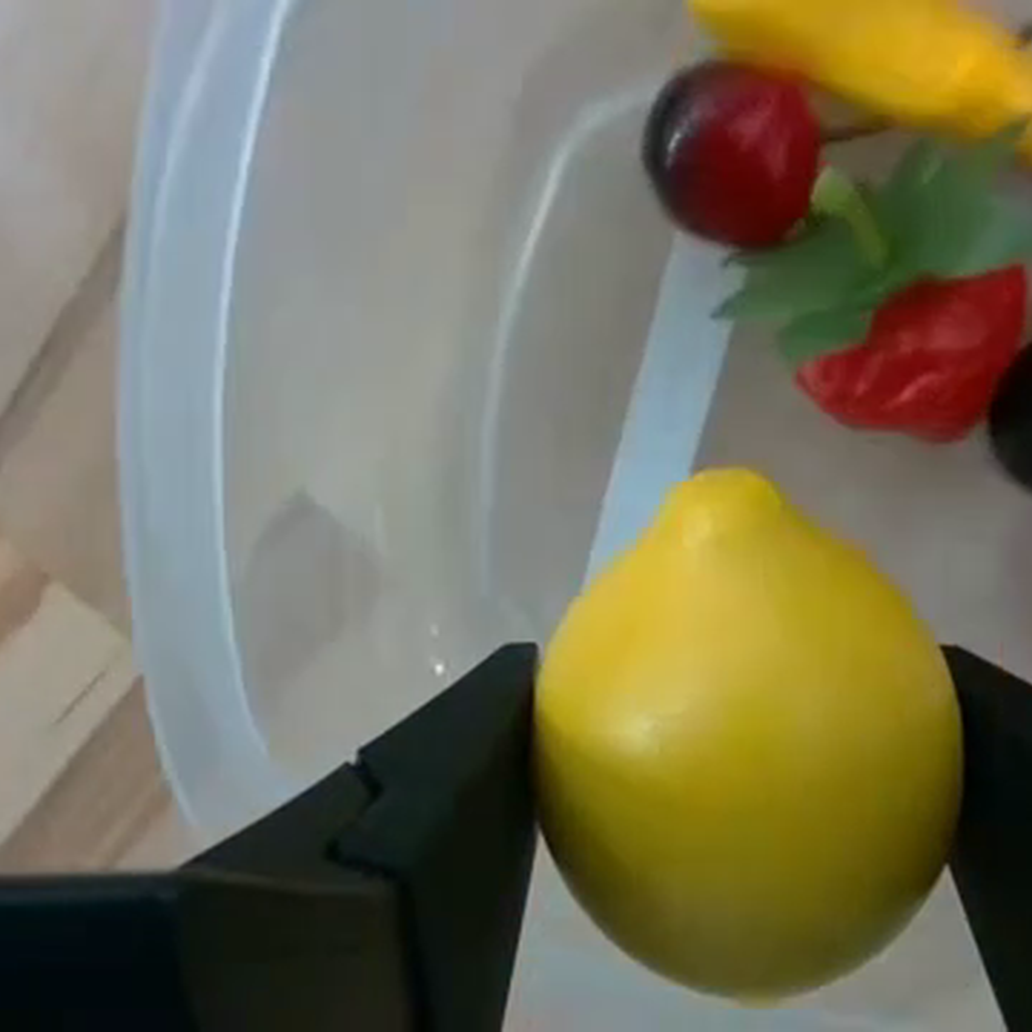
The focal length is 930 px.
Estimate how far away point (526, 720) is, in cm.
9.4
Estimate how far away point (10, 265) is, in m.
0.19
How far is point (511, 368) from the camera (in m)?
0.17
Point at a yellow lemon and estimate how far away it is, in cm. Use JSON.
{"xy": [749, 729], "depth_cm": 7.8}
